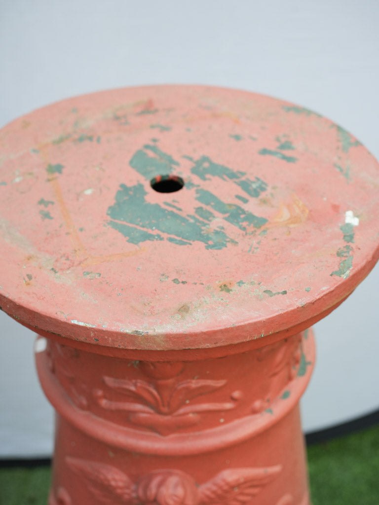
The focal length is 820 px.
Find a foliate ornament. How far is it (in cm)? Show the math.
Pixel: (164, 398)
Opposite edges: (94, 396), (237, 401)
Apparent size = √((237 − 94)² + (401 − 396)²) = 143 px
Actual size ≈ 11.1 cm
Distance from the camera = focal length × actual size / apparent size = 820 × 11.1 / 143 = 63.7 cm
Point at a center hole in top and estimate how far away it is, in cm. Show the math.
Pixel: (167, 183)
Opposite edges: (150, 184), (184, 183)
Apparent size = √((184 − 150)² + (184 − 183)²) = 34 px
Actual size ≈ 2.9 cm
Distance from the camera = focal length × actual size / apparent size = 820 × 2.9 / 34 = 69.9 cm
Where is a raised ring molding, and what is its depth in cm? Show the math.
Pixel: (177, 440)
Opposite edges: (60, 414), (296, 402)
Apparent size = √((296 − 60)² + (414 − 402)²) = 236 px
Actual size ≈ 19.1 cm
Distance from the camera = focal length × actual size / apparent size = 820 × 19.1 / 236 = 66.4 cm
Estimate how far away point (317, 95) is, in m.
0.955
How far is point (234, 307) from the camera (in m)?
0.567
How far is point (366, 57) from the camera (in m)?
0.936
